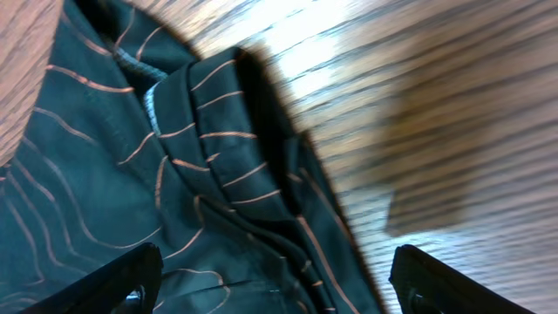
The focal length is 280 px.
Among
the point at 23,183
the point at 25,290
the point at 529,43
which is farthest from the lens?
the point at 25,290

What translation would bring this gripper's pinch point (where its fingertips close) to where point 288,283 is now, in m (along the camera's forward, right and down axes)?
(0.021, 0.005, 0.018)

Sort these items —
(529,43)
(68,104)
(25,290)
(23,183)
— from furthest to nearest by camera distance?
(25,290) > (23,183) > (68,104) > (529,43)

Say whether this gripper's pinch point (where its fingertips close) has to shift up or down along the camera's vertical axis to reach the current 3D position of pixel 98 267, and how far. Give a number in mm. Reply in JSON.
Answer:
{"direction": "down", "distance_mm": 25}

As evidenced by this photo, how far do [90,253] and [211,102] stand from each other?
0.12 meters

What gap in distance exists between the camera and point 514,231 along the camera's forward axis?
0.304 feet

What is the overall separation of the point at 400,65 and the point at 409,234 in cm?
6.0

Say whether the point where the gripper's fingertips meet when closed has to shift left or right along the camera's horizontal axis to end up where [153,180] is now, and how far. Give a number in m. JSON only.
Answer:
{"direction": "left", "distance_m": 0.043}

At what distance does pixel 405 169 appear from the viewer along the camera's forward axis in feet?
0.31

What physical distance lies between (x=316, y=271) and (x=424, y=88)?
0.08 meters

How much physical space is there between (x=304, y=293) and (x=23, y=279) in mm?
176

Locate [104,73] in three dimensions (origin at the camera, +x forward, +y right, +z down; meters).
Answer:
(0.094, -0.058, -0.027)

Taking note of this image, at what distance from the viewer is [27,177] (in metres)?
0.13

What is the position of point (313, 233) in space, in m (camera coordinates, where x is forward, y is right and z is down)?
(0.107, 0.014, 0.029)

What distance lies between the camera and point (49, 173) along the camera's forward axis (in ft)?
0.40

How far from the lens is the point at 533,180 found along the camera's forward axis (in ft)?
0.28

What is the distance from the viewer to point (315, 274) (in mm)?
113

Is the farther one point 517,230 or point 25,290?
point 25,290

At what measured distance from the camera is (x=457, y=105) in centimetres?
8.4

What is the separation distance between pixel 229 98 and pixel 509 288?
0.12m

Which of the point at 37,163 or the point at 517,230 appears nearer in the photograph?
the point at 517,230

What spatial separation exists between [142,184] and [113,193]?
18 millimetres

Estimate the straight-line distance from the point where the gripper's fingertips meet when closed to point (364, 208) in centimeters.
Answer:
3.8

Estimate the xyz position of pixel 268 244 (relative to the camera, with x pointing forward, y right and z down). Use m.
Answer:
(0.109, -0.003, 0.034)

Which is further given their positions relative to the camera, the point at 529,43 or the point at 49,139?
the point at 49,139

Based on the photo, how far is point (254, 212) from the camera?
84 millimetres

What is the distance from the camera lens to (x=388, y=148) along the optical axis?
0.09 meters
